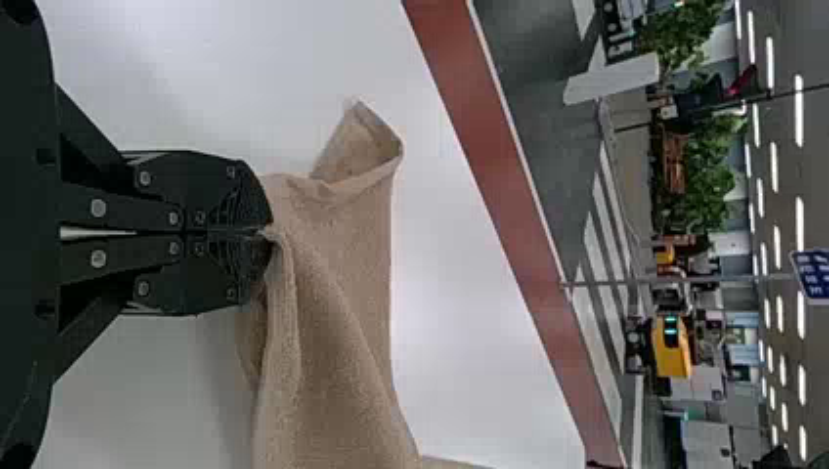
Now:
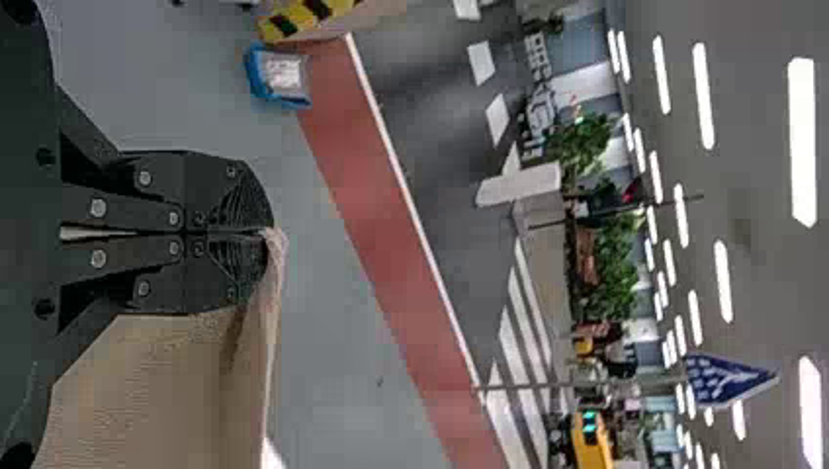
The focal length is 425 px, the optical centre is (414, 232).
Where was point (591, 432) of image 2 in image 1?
[672, 335]
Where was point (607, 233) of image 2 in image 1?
[699, 137]
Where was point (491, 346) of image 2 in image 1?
[577, 248]
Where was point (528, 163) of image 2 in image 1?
[615, 59]
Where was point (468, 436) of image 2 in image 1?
[555, 328]
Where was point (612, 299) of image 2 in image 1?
[701, 209]
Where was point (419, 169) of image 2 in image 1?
[509, 62]
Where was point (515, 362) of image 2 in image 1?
[598, 265]
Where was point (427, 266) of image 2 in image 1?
[518, 165]
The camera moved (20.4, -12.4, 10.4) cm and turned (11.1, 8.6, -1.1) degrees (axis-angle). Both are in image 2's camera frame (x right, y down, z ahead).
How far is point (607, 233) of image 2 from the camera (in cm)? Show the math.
Same point in image 1: (699, 137)
Lens distortion: small
Corrected for the turn = (699, 137) rotated by (-11.1, -8.6, 1.1) degrees = (610, 230)
Shift in x = 610 - 607 = 3 px, too small to triangulate
Estimated depth: about 1141.9 cm
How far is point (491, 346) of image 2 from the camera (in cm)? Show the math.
Same point in image 1: (577, 248)
Lens distortion: small
Corrected for the turn = (577, 248) rotated by (-11.1, -8.6, 1.1) degrees = (509, 332)
Shift in x = 509 - 491 = 18 px
Pixels from centre = 509 - 414 = 95 px
Depth = (focal length * move right - pixels from centre * move ahead) / shift = (425 * 20.4 - 95 * 10.4) / 18 = (8670 - 988) / 18 = 7682 / 18 = 426.8 cm
